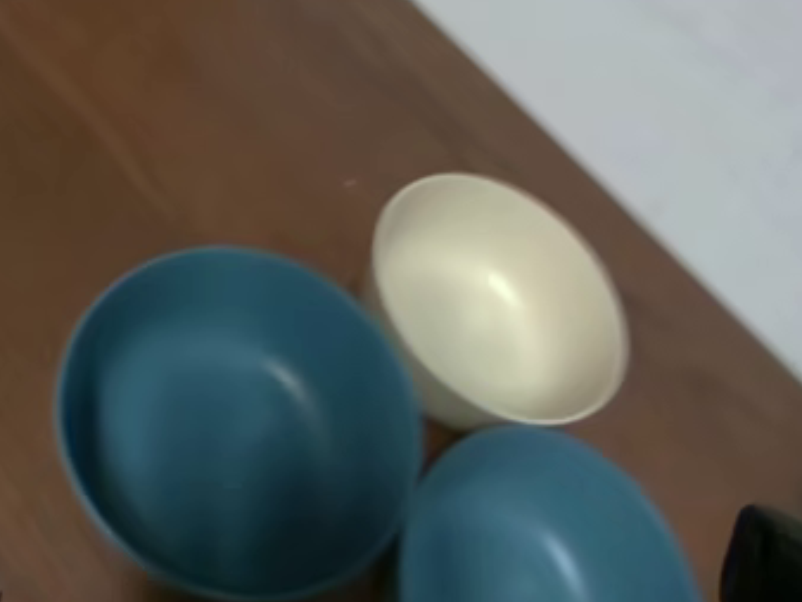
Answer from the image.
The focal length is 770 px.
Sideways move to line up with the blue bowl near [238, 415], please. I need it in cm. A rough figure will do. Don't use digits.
left six centimetres
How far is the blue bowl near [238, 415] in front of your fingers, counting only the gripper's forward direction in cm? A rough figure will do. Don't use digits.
twenty-six centimetres
